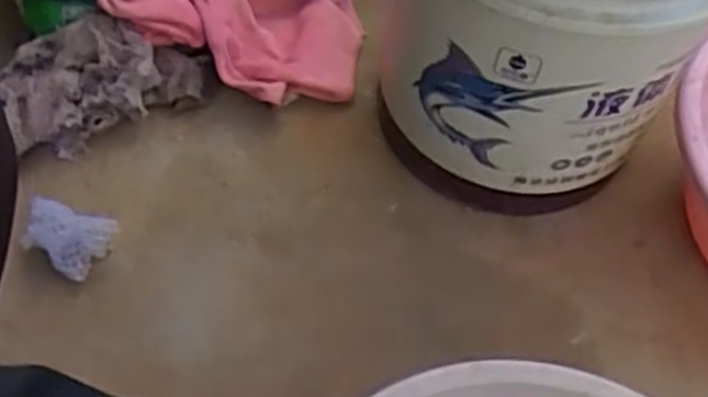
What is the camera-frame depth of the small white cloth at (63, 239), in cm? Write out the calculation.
Edge pixels: (27, 227), (108, 253)
True span parallel to the image plane ≈ 8.0 cm
Span in pixels = sqrt((108 - 27)^2 + (253 - 227)^2) = 85 px
Focal length ≈ 880 px
Distance = focal length * true span / span in pixels = 880 * 8.0 / 85 = 82.8 cm
